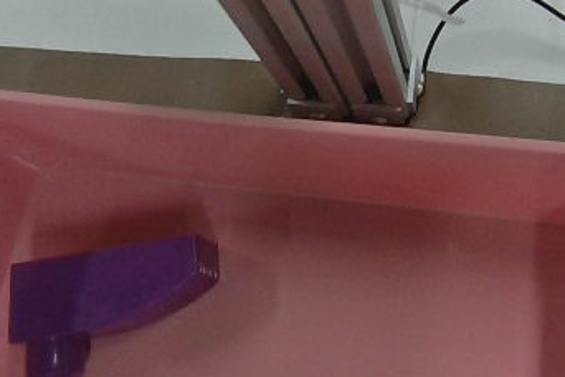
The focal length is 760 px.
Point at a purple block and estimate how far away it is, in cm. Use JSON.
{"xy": [70, 300], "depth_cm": 36.1}
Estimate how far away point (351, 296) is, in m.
0.37
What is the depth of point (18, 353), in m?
0.39
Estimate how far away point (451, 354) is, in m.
0.36
